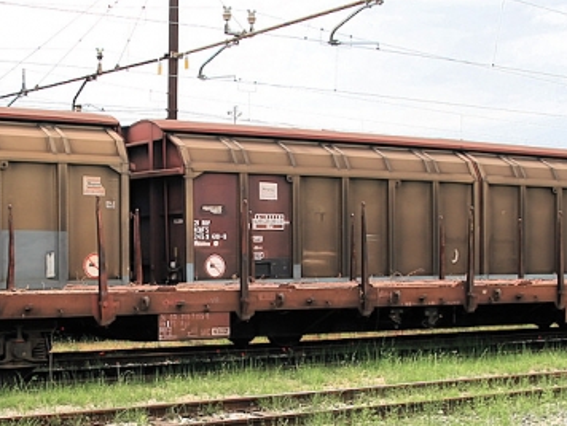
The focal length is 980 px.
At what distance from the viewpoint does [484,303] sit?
1560cm

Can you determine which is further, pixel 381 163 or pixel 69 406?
pixel 381 163

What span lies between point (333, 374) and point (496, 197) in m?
5.67

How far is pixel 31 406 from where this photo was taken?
10.6 metres

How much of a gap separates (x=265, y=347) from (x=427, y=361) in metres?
2.77

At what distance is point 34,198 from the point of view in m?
12.8

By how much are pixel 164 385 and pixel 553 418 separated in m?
4.60

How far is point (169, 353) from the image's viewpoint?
15.3 meters

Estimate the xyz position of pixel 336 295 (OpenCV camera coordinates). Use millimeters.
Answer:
(764, 1198, 14148)

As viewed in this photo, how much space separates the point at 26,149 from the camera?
12.7 metres

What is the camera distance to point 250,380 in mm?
12476

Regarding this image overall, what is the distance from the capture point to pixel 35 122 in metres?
13.1

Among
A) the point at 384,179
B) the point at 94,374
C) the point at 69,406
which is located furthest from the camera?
the point at 384,179

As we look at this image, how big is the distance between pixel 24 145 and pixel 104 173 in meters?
1.18

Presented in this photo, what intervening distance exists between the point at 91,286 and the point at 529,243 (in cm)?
852

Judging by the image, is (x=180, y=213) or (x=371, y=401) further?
(x=180, y=213)

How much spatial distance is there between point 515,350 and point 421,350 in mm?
1669

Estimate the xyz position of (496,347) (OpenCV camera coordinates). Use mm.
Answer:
(3703, 2347, 17289)

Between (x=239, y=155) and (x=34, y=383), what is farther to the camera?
(x=239, y=155)

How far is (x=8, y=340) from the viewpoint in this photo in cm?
1177

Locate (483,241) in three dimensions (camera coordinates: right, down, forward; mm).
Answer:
(3425, 509, 17161)

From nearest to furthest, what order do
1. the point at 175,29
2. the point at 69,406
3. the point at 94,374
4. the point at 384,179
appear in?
the point at 69,406 → the point at 94,374 → the point at 384,179 → the point at 175,29

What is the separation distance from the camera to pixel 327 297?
1406 cm
